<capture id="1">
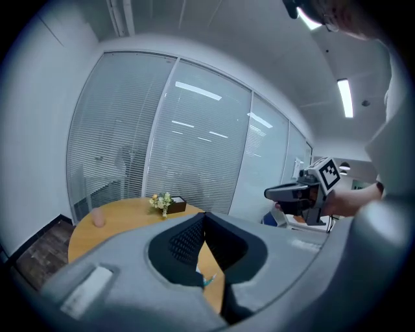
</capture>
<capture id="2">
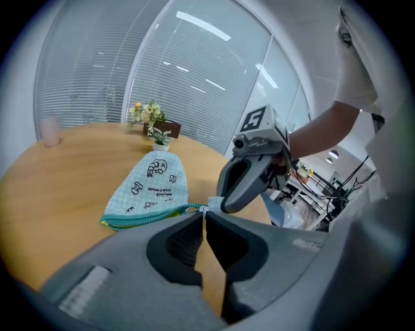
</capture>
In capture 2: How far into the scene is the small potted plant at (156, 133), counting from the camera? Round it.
Around 33 centimetres
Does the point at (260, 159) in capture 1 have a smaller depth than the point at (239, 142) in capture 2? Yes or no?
No
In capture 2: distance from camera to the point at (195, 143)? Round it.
Around 71 centimetres
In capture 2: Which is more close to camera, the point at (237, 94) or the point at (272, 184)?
The point at (272, 184)
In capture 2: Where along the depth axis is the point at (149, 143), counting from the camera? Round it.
Around 42 centimetres
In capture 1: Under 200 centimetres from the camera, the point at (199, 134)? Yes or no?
Yes
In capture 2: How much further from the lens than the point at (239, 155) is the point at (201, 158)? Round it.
Around 28 centimetres
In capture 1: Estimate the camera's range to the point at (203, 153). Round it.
Around 112 centimetres
